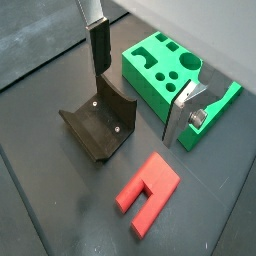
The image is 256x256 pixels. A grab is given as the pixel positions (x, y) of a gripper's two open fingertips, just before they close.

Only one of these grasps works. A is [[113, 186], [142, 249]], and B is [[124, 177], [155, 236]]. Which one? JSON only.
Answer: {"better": "B", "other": "off_balance"}

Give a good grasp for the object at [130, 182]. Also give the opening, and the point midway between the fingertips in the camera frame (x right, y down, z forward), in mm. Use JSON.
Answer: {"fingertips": [[131, 171], [166, 217]], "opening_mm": 84, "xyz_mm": [40, 88, 278]}

